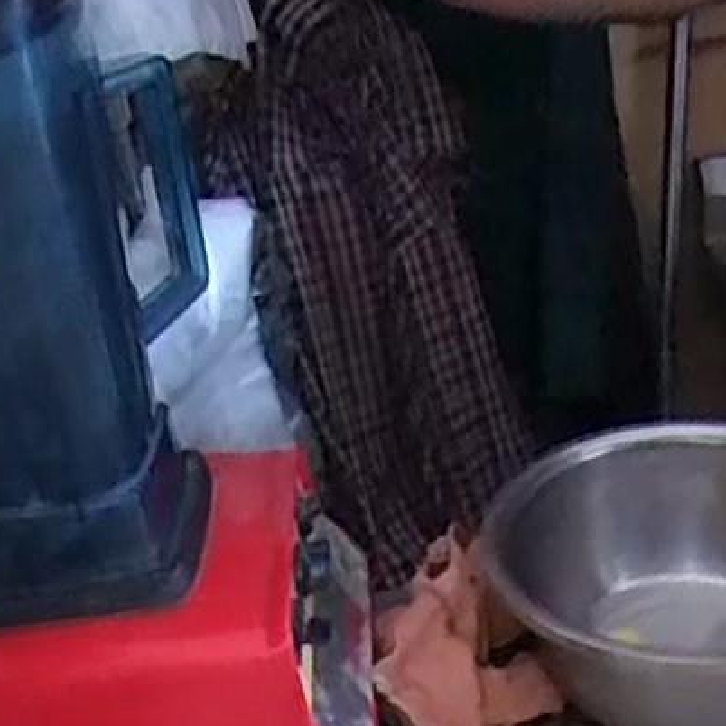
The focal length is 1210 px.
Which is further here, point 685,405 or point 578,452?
point 685,405

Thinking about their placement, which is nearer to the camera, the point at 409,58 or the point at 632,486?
the point at 632,486

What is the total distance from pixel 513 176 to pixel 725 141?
268 millimetres

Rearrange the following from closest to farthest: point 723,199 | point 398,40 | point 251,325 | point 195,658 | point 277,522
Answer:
point 195,658 → point 277,522 → point 251,325 → point 398,40 → point 723,199

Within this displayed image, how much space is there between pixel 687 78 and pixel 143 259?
0.755 meters

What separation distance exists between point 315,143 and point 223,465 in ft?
1.564

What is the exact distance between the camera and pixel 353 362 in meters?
1.124

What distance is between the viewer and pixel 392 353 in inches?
44.31

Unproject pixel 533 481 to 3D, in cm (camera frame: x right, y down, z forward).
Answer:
(11.0, 7.6, 77.2)

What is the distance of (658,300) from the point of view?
4.312 ft

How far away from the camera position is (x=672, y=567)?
797mm

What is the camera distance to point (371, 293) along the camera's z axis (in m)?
1.108

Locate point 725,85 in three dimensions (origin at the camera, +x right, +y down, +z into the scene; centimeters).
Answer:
(38.2, -29.1, 128.4)

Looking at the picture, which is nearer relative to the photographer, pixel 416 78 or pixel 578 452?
pixel 578 452

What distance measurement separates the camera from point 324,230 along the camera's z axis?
1.112 meters

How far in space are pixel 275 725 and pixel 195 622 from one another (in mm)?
63

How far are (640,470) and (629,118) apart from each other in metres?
0.580

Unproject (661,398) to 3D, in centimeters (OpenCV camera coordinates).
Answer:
(33.1, 3.9, 133.5)

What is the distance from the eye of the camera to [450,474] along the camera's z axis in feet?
3.736

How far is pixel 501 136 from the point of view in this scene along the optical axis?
1.181 metres

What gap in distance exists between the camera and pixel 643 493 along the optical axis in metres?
0.795

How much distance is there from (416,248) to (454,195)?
0.258 ft

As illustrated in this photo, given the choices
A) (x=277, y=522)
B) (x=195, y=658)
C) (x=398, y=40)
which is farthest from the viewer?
(x=398, y=40)
